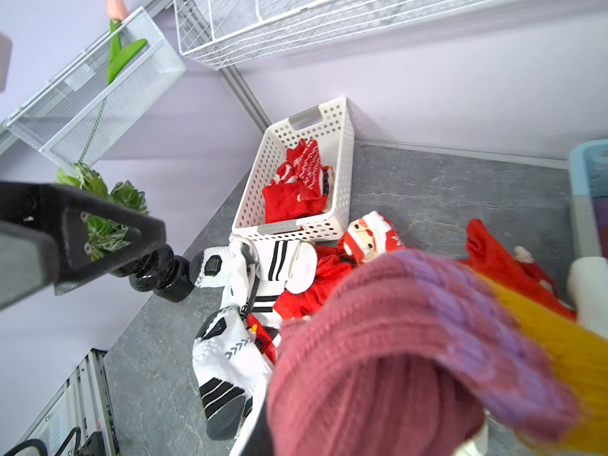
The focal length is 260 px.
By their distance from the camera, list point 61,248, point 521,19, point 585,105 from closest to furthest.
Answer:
point 61,248
point 521,19
point 585,105

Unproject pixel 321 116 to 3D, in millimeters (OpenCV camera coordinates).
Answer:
(38, -236, 575)

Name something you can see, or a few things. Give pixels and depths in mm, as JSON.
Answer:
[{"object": "white basket", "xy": [339, 158], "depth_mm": 438}]

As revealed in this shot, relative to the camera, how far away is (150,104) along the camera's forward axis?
1.460ft

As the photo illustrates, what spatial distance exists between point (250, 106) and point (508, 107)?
602 mm

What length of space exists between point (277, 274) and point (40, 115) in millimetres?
482

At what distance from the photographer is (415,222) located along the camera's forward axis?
40.6 centimetres

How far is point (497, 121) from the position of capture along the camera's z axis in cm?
36.2

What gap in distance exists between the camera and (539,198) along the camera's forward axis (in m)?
0.344

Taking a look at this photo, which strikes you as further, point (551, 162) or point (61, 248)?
point (551, 162)

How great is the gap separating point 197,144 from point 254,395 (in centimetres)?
57.4

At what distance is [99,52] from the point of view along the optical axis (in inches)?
18.24

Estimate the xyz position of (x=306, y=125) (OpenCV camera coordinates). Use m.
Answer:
(0.006, -0.230, 0.611)

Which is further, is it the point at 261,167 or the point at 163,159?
the point at 163,159

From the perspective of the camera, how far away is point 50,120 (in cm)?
43.3

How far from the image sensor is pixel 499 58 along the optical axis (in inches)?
12.13

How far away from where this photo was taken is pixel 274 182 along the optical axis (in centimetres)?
54.6

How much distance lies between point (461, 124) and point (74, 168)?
1.979ft
